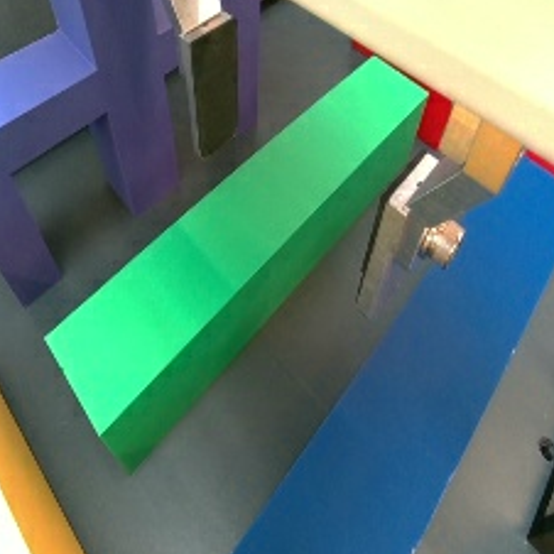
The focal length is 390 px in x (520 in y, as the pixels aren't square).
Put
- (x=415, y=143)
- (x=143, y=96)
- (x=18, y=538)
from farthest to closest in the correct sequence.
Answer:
(x=415, y=143), (x=143, y=96), (x=18, y=538)

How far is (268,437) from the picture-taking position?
0.16m

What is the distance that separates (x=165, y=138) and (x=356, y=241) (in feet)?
0.35

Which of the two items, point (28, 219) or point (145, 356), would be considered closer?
point (145, 356)

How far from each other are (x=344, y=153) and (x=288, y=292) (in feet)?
0.18

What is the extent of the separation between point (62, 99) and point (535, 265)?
0.640 feet

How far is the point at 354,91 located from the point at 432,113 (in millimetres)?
61

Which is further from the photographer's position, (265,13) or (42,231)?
(265,13)

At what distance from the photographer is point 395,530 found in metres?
0.11

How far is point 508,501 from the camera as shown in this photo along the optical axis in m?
0.15

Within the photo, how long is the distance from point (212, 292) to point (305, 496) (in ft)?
0.21

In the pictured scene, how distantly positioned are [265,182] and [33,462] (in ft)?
0.41

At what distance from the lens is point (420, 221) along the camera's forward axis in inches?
4.26

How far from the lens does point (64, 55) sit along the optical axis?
15.4cm

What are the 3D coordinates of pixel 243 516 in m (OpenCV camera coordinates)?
(-0.013, 0.068, 0.143)

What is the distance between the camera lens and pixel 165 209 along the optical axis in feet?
0.69

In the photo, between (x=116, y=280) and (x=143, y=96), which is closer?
(x=116, y=280)

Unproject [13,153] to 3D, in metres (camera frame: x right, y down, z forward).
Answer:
(-0.100, -0.035, 0.141)

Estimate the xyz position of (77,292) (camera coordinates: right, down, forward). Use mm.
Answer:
(-97, 6, 181)

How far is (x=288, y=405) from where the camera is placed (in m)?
0.16

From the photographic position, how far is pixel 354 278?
19.6 centimetres

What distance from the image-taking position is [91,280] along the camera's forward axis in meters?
0.18

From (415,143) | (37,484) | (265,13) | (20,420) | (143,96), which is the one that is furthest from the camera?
(265,13)
